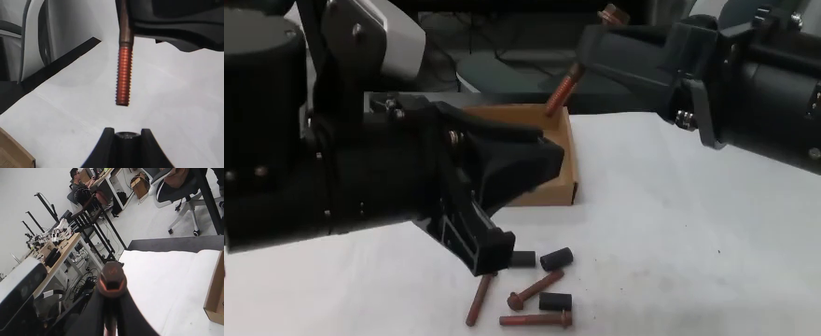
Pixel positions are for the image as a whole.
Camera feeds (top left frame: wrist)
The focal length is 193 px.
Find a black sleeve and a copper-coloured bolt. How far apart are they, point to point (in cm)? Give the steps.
Black sleeve: at (127, 162), depth ≈ 10.4 cm
Copper-coloured bolt: at (124, 74), depth ≈ 8.7 cm
Offset in the image plane ≈ 4.6 cm
Depth offset = 10.4 - 8.7 = 1.7 cm
Total distance = √(offset in the image plane² + depth offset²) = √(4.6² + 1.7²) = 4.9 cm
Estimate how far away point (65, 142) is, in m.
0.387
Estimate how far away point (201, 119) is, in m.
0.499
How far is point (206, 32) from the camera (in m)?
0.097
